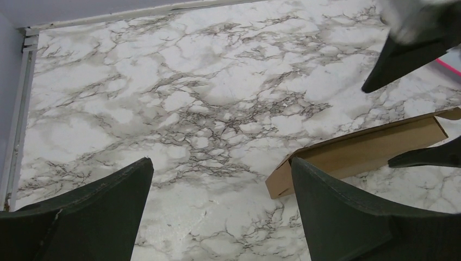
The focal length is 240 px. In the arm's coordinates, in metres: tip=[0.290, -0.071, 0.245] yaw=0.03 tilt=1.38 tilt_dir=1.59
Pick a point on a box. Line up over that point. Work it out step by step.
Box: at (357, 152)
Where the gripper would land: (222, 221)
Gap right in the image ≈ 0.152 m
Gap up in the image ≈ 0.052 m
Image right, in the arm's axes = (cos(yaw), sin(yaw)) = (cos(0.03), sin(0.03)) = (1.000, 0.030)
Image up, in the arm's axes = (-sin(yaw), cos(yaw)) = (-0.030, 1.000)
Move = gap right * image right + gap up * image up = 0.152 * (1.000, 0.030) + 0.052 * (-0.030, 1.000) = (0.150, 0.057) m
Goal = tip + move = (0.290, -0.071) + (0.150, 0.057) = (0.440, -0.014) m
Distance to move = sqrt(0.150^2 + 0.057^2) = 0.160 m
Lined up to begin with (within 0.02 m)? 0.160 >= 0.02, so no
